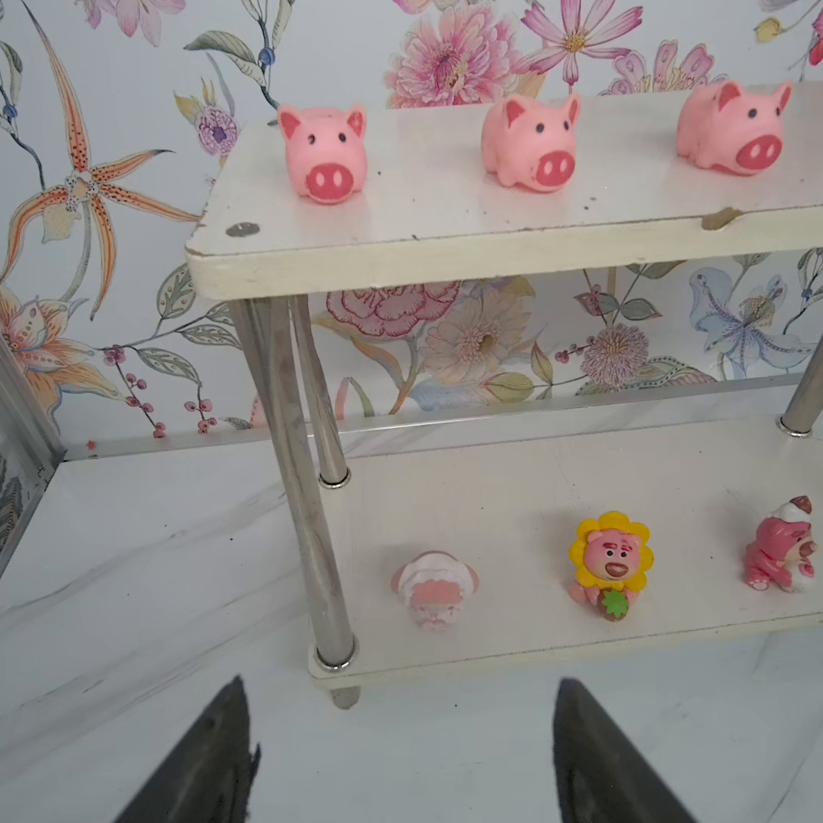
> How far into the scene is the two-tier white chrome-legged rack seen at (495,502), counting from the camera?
approx. 45.9 cm
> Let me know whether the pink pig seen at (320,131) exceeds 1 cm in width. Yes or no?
yes
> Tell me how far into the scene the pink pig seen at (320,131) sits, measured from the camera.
approx. 18.9 cm
